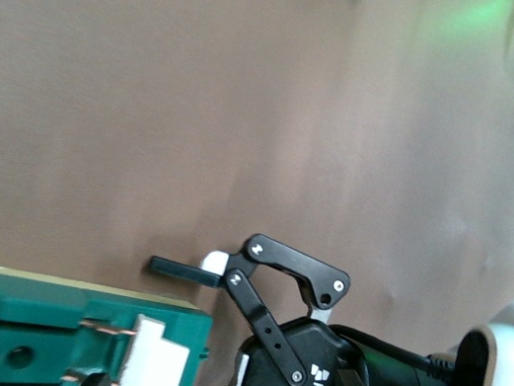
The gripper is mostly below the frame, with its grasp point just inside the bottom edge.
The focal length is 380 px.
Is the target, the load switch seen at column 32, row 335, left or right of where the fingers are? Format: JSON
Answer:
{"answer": "left"}
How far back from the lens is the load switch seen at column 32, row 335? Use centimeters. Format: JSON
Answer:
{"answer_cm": 13.8}
